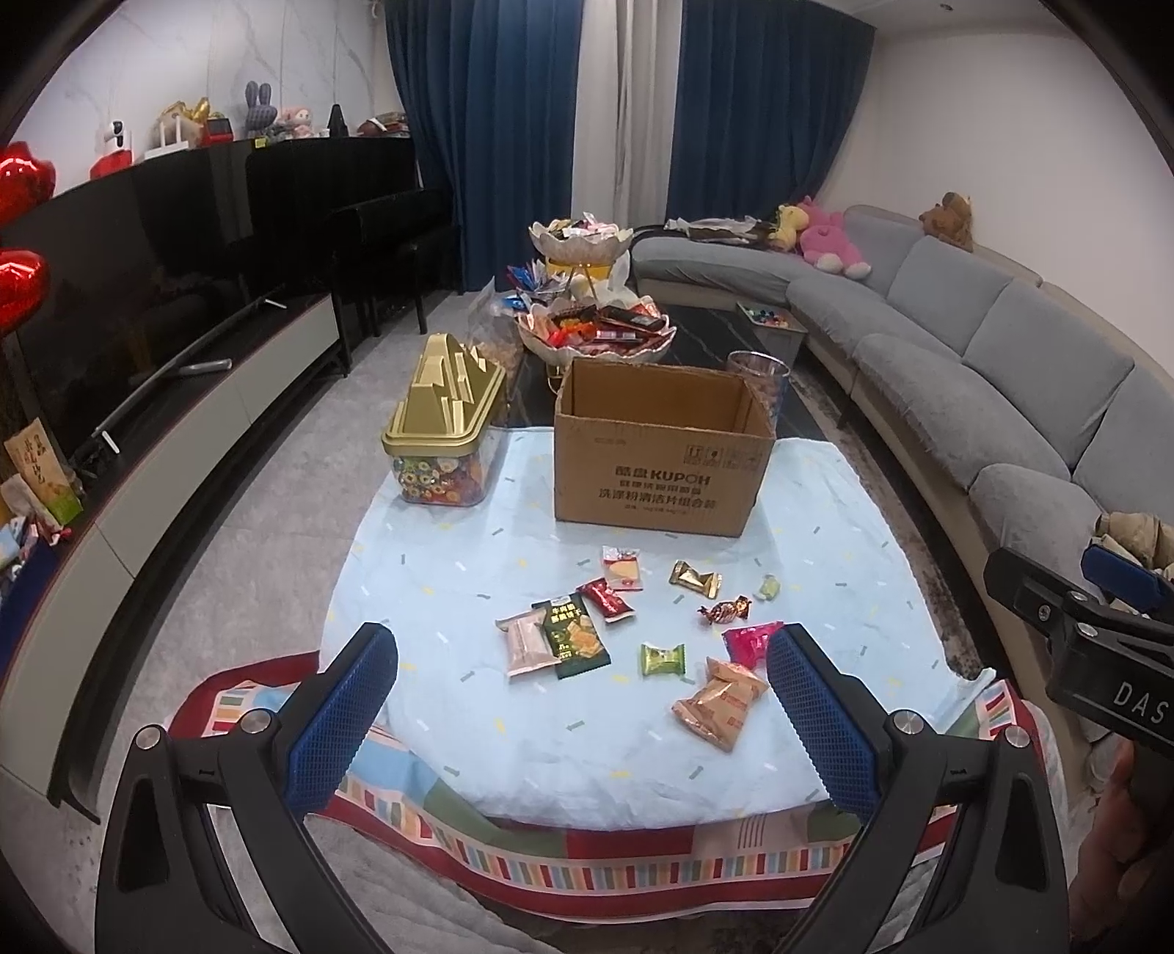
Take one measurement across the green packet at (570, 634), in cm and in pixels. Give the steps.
Actual size ≈ 4.7 cm
Edge pixels: (549, 642), (594, 626)
Size in pixels = √((594 − 549)² + (642 − 626)²) = 48 px
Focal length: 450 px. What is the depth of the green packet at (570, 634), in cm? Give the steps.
Depth = focal length × actual size / size in pixels = 450 × 4.7 / 48 = 44.1 cm
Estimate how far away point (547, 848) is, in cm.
34.7
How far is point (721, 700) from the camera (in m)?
0.351
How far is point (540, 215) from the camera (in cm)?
234.2
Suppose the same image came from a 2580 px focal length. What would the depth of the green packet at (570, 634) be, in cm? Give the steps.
Depth = focal length × actual size / size in pixels = 2580 × 4.7 / 48 = 252.6 cm
